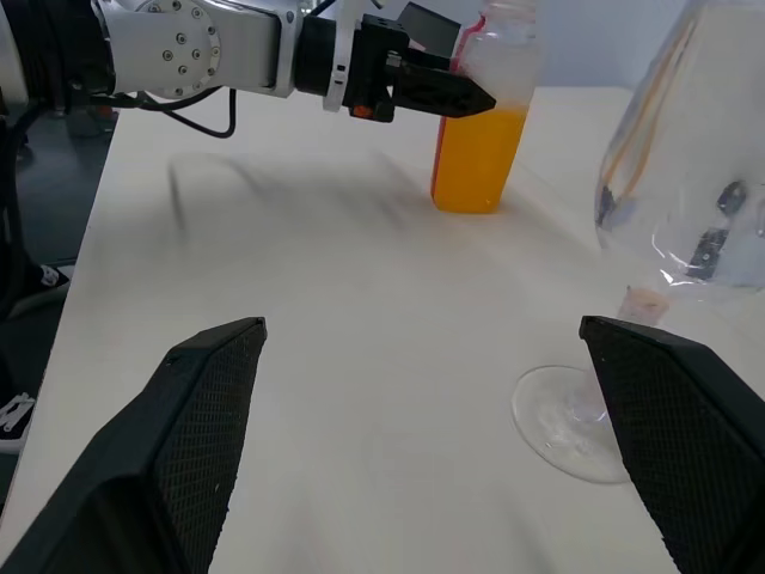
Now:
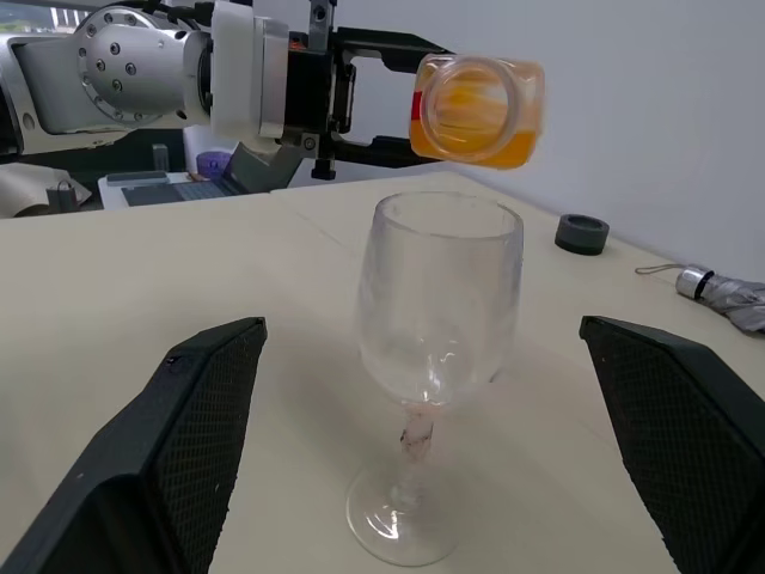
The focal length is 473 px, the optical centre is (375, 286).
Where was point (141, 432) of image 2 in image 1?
on the gripper
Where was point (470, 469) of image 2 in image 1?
hidden
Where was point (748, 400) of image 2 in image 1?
on the gripper
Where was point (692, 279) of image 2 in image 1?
out of view
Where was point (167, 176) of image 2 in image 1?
hidden
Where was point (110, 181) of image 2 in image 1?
hidden
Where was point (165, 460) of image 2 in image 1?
on the gripper
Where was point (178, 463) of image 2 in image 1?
on the gripper
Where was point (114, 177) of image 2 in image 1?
hidden
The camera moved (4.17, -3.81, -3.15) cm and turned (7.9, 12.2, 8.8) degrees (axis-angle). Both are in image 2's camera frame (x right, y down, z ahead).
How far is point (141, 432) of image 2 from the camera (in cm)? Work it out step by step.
In image 1: it moves with the camera, so can't triangulate
Estimated depth ≈ 6.2 cm
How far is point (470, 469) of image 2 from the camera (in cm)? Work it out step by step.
In image 1: hidden, so can't triangulate
Estimated depth ≈ 29.4 cm
